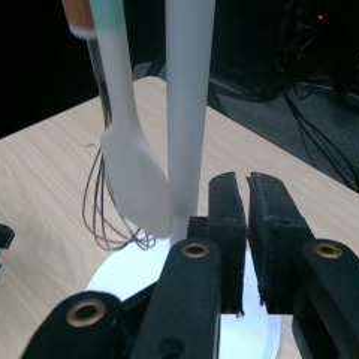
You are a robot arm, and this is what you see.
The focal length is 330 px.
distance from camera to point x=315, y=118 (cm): 162.7
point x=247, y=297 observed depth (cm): 34.6
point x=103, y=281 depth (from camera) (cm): 36.6
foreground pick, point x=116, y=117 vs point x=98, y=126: point x=116, y=117
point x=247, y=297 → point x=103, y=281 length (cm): 15.7
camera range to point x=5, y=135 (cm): 138.3
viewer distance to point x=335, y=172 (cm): 136.1
